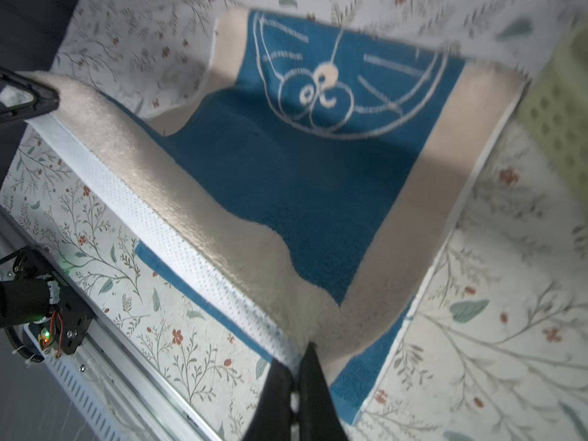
The camera is separated from the point at <123, 268> by 0.370 m.
The distance between the lens and the point at <85, 350> is 0.381 m.
The camera is separated from the point at <400, 33> by 0.260 m.
The range from the camera to the point at <125, 330> is 0.358 m.
